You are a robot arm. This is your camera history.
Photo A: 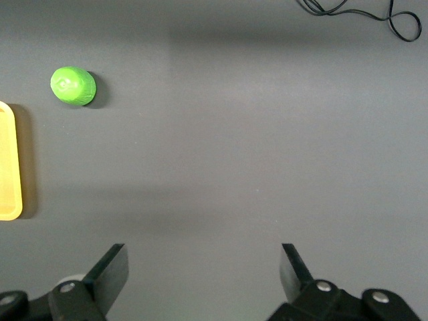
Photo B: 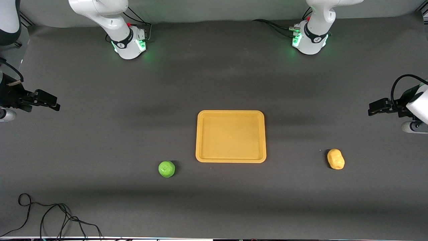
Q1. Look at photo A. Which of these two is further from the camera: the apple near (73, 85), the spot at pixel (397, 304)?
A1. the apple near (73, 85)

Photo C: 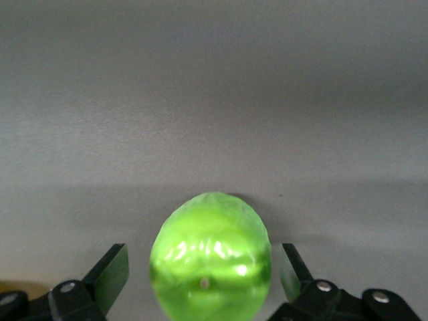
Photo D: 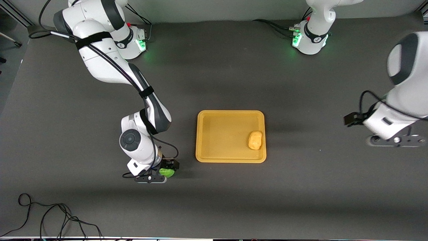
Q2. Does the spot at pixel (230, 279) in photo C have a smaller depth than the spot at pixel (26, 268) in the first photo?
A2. yes

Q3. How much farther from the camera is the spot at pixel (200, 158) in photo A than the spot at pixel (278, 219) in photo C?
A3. 39.3 centimetres

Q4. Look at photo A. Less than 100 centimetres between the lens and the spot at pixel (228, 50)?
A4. yes

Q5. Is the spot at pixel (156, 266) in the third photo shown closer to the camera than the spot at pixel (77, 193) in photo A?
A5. yes

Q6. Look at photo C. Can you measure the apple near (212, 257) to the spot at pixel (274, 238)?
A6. 7.5 centimetres

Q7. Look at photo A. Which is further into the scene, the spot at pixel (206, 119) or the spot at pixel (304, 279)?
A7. the spot at pixel (206, 119)

